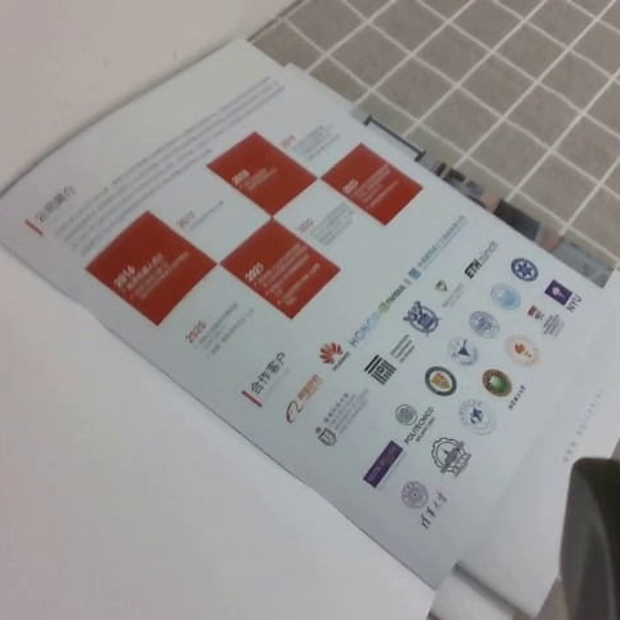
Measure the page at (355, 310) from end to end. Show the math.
True span ≈ 30.3 cm
Edges: (111, 115), (528, 448)
Span in pixels = sqrt((528 - 111)^2 + (448 - 115)^2) = 534 px
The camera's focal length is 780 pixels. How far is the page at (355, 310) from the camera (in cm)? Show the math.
Distance from the camera = focal length * true span / span in pixels = 780 * 30.3 / 534 = 44.3 cm
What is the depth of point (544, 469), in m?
0.400
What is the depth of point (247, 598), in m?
0.353
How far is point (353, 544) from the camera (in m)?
0.368
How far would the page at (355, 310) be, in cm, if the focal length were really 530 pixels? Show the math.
Distance from the camera = focal length * true span / span in pixels = 530 * 30.3 / 534 = 30.1 cm
